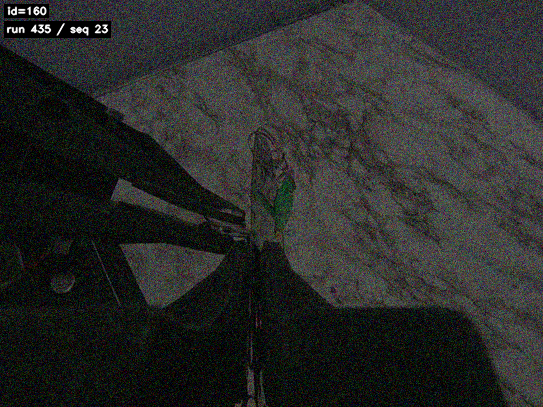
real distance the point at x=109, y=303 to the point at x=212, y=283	395mm
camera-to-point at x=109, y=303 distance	422mm
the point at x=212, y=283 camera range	94mm
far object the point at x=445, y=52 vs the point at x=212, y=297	the point at x=445, y=52
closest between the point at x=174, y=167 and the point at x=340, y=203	the point at x=174, y=167
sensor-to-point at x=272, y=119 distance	583mm
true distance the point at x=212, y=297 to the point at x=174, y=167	98mm
